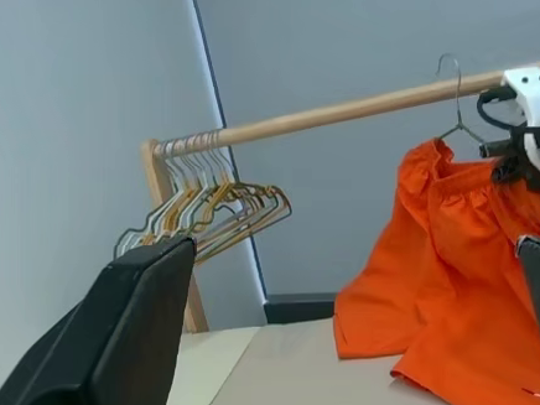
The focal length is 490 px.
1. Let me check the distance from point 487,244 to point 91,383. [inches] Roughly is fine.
Roughly 21 inches.
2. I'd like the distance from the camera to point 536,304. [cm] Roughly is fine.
Roughly 9 centimeters.
